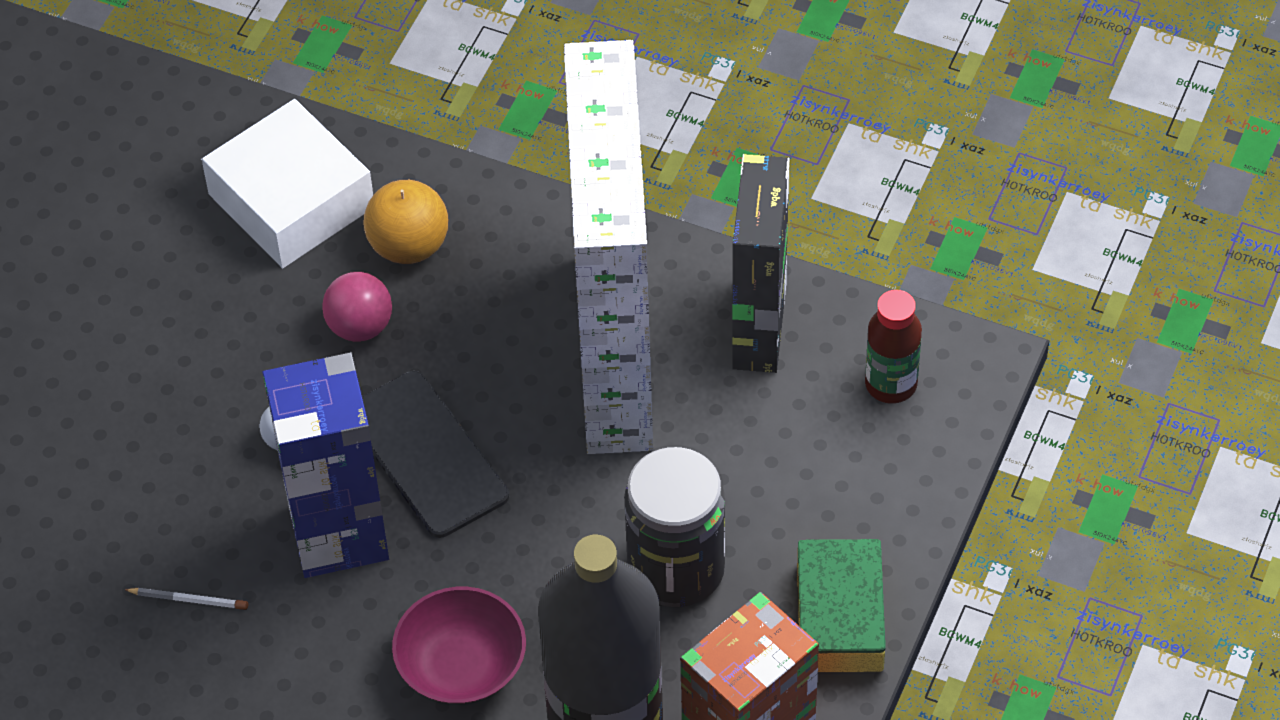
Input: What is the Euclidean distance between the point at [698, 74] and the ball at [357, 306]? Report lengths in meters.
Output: 1.21 m
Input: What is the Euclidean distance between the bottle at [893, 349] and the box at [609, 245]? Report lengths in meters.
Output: 0.31 m
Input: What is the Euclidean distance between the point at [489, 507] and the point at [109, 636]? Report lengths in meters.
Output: 0.32 m
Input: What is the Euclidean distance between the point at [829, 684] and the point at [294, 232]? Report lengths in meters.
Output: 0.61 m
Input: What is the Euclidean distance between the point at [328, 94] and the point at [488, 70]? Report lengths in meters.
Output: 0.19 m
